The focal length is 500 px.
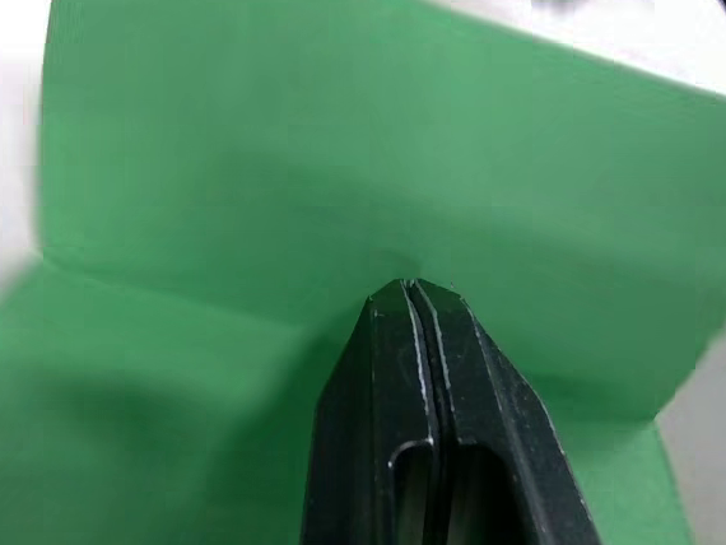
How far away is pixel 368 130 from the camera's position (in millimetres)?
88

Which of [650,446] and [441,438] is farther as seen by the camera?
[650,446]

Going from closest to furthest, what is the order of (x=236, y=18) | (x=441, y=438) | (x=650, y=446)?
1. (x=441, y=438)
2. (x=236, y=18)
3. (x=650, y=446)

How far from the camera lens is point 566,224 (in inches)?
3.61

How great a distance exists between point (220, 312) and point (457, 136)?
0.056 metres

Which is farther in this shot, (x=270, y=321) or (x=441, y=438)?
(x=270, y=321)

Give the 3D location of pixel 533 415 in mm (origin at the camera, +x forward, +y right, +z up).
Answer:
(63, 22, -18)

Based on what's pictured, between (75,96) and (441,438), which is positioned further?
(75,96)

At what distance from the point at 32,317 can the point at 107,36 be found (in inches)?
2.04

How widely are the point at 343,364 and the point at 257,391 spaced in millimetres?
26

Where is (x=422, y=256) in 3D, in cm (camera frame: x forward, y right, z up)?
(9.3, 1.1, 0.3)

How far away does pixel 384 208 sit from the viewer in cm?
9.2

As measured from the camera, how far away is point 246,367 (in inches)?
3.64

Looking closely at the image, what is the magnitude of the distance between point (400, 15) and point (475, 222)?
3.8cm

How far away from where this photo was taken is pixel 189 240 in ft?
0.316

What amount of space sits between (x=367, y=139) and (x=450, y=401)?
48mm

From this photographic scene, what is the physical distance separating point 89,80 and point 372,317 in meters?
0.064

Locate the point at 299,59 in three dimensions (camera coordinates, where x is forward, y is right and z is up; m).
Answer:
(0.085, -0.011, 0.036)

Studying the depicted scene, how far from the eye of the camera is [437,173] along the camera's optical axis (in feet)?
0.298

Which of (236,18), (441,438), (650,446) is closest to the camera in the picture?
(441,438)

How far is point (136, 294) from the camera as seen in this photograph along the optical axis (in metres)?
0.098

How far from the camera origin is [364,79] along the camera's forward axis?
0.085 m

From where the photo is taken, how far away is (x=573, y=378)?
9.7cm
